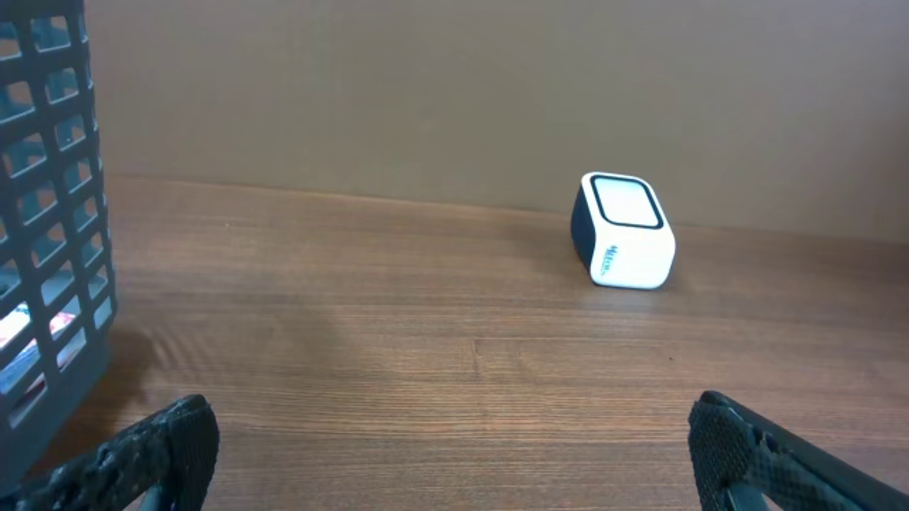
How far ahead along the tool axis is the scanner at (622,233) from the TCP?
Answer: ~37.2 centimeters.
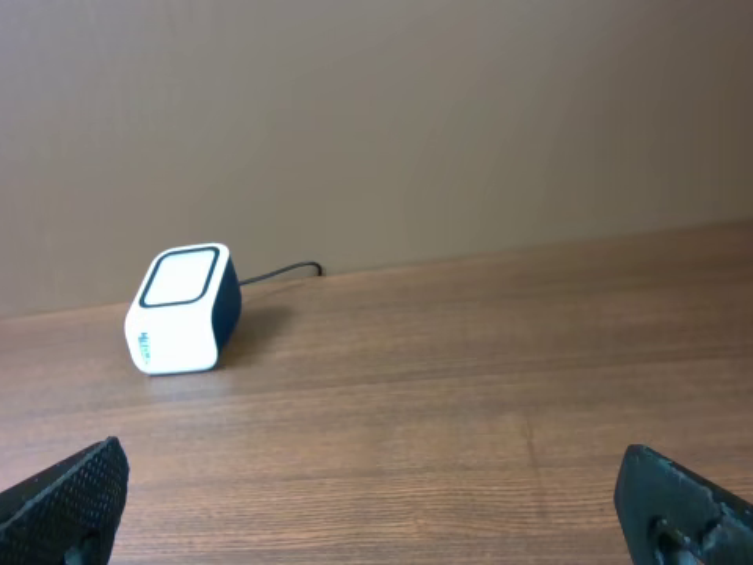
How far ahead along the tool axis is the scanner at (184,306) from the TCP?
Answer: ~35.4 centimeters.
